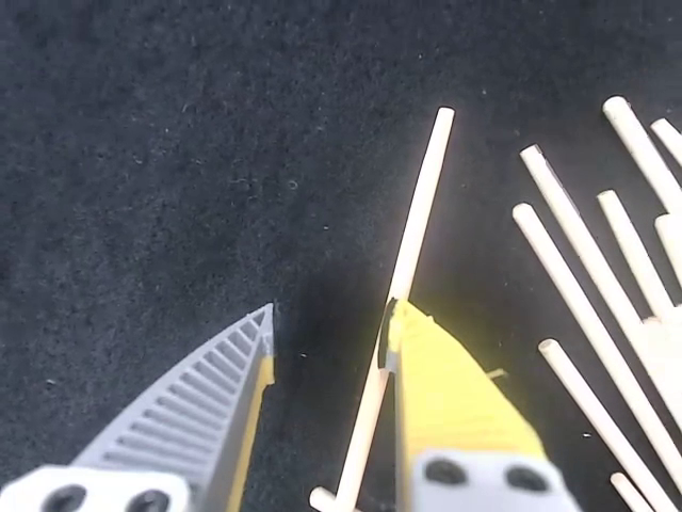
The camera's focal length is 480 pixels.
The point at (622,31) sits 15 centimeters from the camera.
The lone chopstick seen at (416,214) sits 14 centimeters from the camera.
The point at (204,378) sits 10 centimeters from the camera.
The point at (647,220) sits 15 centimeters from the camera.
